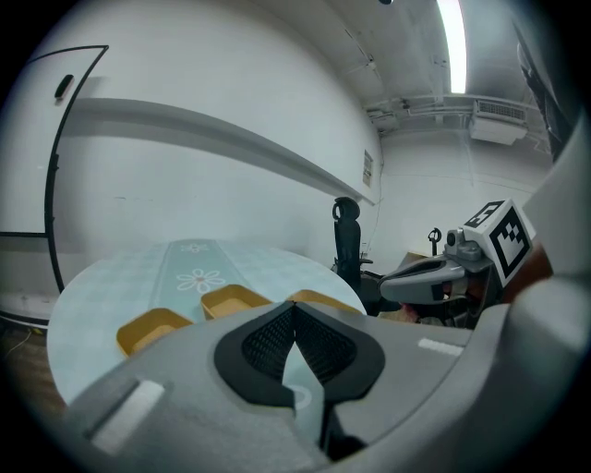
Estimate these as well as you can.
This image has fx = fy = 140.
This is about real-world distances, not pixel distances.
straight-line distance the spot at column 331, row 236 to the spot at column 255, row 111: 159.4 centimeters.
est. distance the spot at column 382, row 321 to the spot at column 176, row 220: 101.5 centimeters.
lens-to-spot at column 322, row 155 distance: 125.1 centimeters.
